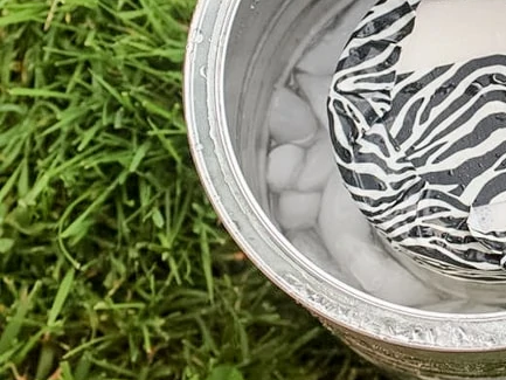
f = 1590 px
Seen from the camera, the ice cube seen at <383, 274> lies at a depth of 52.0 centimeters.
